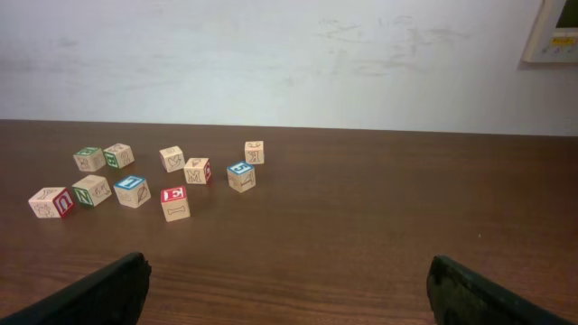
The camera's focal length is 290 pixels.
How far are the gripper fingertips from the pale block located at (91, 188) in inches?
15.6 inches.
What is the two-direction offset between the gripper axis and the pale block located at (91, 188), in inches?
Left by 10.4 inches and down by 4.9 inches.
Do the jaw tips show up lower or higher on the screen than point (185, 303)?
Higher.
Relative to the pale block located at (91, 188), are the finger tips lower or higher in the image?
Lower.
